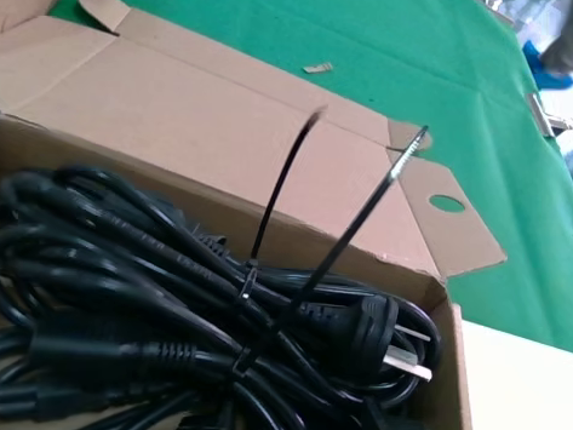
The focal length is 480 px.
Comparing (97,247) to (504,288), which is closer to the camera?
(97,247)

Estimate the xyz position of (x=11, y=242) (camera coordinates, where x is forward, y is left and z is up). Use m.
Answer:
(0.150, 0.089, -0.009)

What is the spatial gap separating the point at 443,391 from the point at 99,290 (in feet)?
0.535

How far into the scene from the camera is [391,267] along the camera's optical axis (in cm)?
24.8

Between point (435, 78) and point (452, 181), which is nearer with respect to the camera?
point (452, 181)

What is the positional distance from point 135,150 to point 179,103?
0.085 meters

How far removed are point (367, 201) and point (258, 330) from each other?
12.1 centimetres

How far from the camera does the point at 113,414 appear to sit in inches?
6.27

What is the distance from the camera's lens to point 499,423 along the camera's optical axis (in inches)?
10.67

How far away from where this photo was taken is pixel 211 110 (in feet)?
1.031

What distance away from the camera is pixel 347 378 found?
0.181 metres

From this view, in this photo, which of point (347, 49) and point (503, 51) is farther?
point (503, 51)

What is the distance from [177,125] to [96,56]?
87 mm

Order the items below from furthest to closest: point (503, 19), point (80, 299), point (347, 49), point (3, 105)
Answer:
point (503, 19), point (347, 49), point (3, 105), point (80, 299)

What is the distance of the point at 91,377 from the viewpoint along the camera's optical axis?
0.148 m

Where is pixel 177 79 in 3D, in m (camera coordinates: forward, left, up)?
(0.336, 0.077, 0.096)

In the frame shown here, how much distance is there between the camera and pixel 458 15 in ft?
2.160

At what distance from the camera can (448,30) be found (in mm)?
614

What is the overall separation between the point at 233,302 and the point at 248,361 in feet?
0.094

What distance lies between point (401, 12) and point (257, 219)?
1.514ft

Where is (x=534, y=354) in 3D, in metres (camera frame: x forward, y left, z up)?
(0.314, -0.165, -0.093)

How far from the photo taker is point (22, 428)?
17.6cm

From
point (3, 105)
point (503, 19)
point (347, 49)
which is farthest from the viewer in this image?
point (503, 19)
